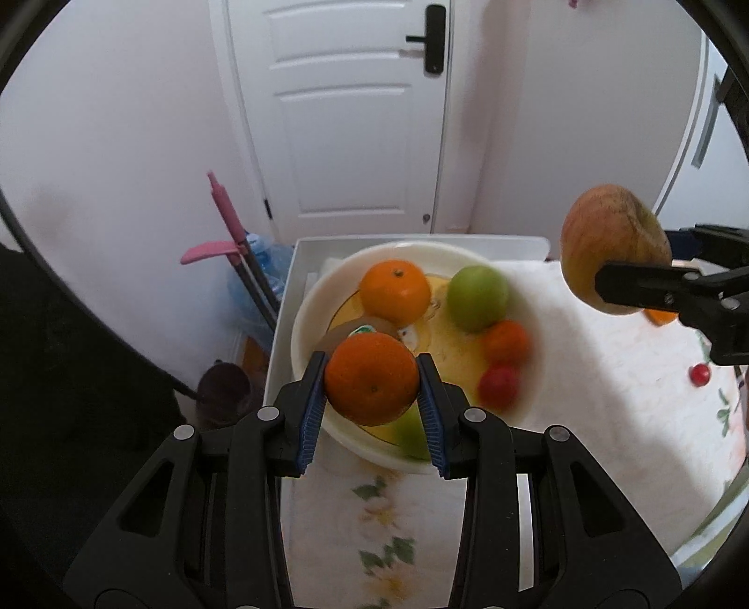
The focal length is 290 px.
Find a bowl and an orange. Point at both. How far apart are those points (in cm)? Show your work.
Bowl: pixel (304, 319), depth ≈ 21.0 cm
Orange: pixel (372, 378), depth ≈ 9.2 cm
Difference across the image ≈ 5.1 cm
Depth difference = 21.0 - 9.2 = 11.8 cm
Straight-line distance = √(difference across the image² + depth difference²) = √(5.1² + 11.8²) = 12.9 cm
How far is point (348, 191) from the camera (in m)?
1.18
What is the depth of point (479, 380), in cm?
19.1
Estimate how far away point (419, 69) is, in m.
0.78
